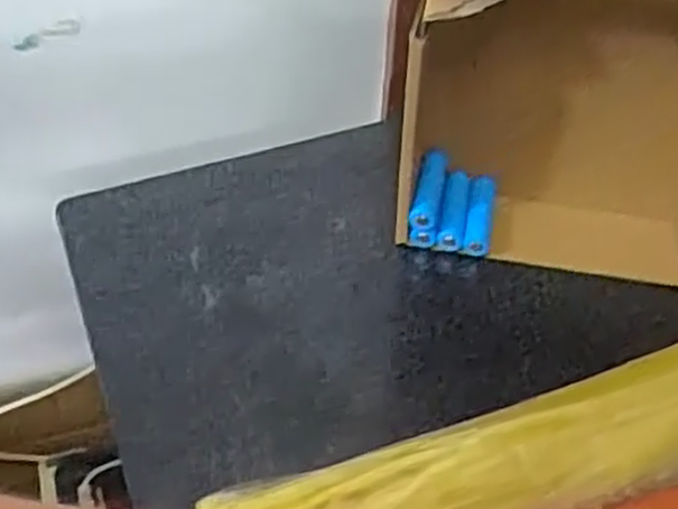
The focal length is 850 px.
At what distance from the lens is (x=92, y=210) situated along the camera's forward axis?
1.555 ft

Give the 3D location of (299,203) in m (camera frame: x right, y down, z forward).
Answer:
(-0.022, -0.028, 0.472)

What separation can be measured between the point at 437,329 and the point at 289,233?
0.094 meters

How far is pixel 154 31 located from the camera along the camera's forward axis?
66.6cm

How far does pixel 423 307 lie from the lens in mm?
437

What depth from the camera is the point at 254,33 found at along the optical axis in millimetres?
692

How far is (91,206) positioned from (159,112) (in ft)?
0.977

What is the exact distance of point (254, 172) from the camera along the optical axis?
49.2 centimetres

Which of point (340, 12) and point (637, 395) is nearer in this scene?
point (637, 395)

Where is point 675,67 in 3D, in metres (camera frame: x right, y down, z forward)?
(0.165, -0.092, 0.408)

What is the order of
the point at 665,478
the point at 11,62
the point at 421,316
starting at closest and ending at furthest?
1. the point at 665,478
2. the point at 421,316
3. the point at 11,62

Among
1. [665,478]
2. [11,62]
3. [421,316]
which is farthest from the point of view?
[11,62]

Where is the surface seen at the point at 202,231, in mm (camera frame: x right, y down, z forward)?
(-73, -13, 462)

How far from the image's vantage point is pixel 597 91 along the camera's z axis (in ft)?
1.414

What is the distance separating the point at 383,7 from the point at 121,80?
0.750 feet

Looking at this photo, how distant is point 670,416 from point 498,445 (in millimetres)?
54

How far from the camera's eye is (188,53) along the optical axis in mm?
698

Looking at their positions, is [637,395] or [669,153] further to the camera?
[669,153]

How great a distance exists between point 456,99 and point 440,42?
0.131ft

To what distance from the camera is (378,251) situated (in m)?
0.456

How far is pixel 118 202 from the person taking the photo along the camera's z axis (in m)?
0.476

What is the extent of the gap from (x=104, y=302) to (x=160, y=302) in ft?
0.088
